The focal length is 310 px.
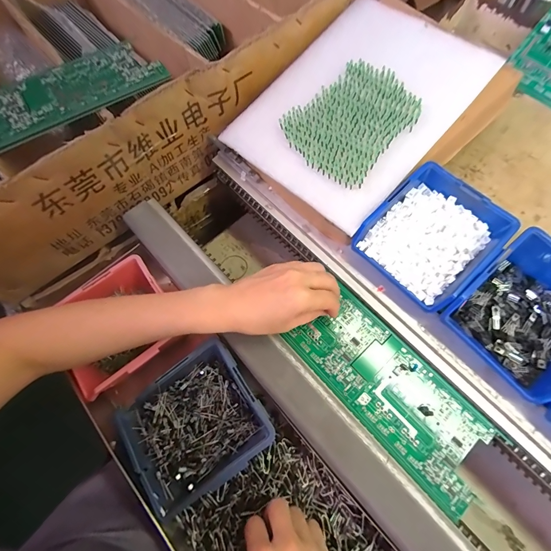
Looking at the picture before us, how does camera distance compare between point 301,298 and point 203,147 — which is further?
point 203,147

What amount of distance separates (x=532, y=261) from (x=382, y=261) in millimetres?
168

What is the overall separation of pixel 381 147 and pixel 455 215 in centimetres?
11.4

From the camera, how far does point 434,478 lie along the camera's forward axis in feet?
0.968

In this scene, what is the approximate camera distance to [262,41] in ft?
1.263

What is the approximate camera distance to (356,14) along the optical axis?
0.394m

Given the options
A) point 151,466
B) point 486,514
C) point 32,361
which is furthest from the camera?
point 486,514

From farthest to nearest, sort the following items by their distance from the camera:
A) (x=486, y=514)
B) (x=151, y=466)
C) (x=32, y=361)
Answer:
(x=486, y=514) → (x=151, y=466) → (x=32, y=361)

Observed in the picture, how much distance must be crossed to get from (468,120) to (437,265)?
0.601ft

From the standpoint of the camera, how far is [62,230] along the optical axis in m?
0.389

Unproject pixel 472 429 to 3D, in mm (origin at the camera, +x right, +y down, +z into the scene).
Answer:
(197, 154, 310)

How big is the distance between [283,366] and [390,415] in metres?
0.119

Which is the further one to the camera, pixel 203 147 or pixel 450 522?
pixel 203 147

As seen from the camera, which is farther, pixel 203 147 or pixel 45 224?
pixel 203 147

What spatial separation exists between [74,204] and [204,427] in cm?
30.4

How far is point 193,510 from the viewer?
321 millimetres

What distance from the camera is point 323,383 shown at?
12.88 inches

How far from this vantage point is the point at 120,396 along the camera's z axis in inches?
14.84

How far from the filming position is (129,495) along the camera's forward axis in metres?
0.372

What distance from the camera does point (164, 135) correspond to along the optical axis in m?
0.390

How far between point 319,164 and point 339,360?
225 millimetres

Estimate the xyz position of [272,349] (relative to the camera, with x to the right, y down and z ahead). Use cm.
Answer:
(-0.4, 8.1, 33.7)

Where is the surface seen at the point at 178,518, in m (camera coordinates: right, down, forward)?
(-0.101, 0.253, 0.322)
